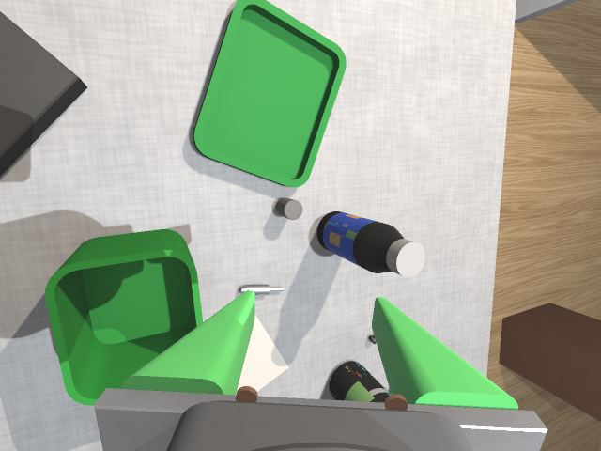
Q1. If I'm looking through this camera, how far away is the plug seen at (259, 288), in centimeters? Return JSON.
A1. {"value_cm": 35.1}

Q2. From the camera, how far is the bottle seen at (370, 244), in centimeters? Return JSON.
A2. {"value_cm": 29.1}

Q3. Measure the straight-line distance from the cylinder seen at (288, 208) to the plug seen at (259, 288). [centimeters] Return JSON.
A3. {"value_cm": 9.2}

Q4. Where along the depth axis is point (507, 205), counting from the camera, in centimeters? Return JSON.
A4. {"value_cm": 143.6}

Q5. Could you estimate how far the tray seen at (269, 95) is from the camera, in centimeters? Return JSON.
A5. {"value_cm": 32.8}

